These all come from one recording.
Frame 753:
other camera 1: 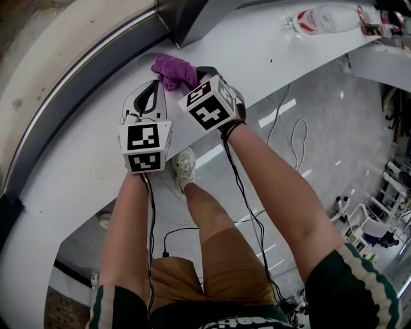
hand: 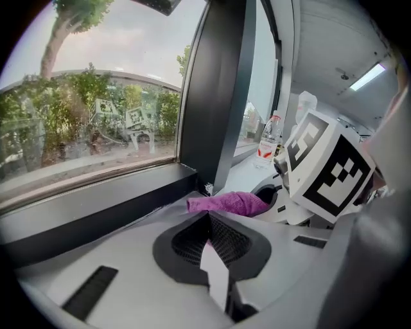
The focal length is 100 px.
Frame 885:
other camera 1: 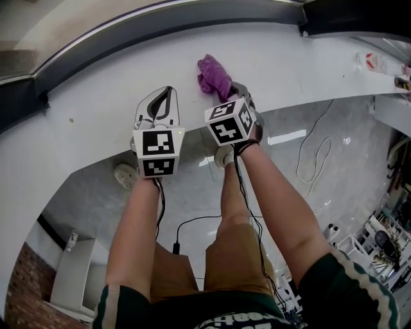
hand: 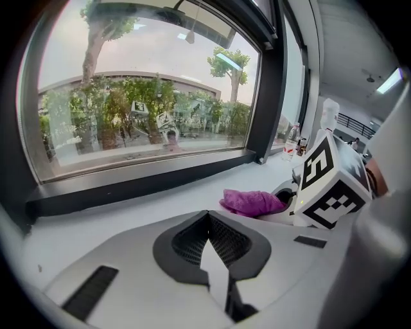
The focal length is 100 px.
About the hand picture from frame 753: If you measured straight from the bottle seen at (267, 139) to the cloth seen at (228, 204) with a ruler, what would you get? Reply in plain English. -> It comes to 0.430 meters.
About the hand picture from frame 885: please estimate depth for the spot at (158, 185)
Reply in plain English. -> I'd estimate 0.215 meters.
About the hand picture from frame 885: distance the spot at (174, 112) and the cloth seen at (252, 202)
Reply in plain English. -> Estimated: 0.304 meters.
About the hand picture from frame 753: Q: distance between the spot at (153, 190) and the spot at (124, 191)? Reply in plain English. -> My estimate is 0.046 meters.
